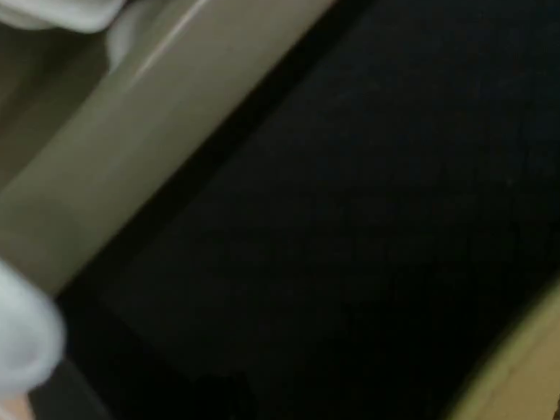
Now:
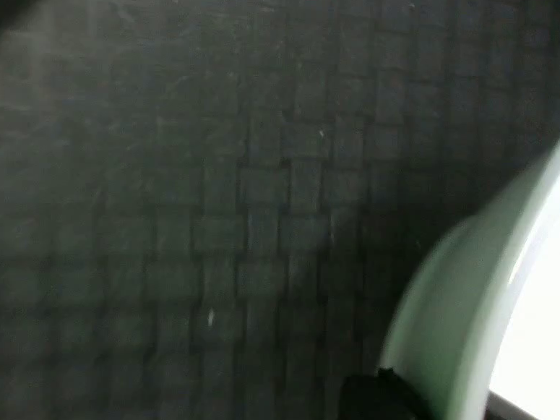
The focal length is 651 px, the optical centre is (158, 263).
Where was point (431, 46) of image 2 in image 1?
out of view
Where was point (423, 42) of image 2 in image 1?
out of view
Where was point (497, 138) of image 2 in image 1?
out of view
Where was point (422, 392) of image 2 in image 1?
on the gripper
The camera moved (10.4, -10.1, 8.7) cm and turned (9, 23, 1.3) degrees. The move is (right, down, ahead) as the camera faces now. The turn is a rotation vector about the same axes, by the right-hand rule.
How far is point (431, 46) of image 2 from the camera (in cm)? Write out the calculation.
Match in image 1: out of view, so can't triangulate
Estimated depth ~ 14.8 cm
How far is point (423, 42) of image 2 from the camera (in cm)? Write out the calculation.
Match in image 1: out of view, so can't triangulate
Estimated depth ~ 14.7 cm
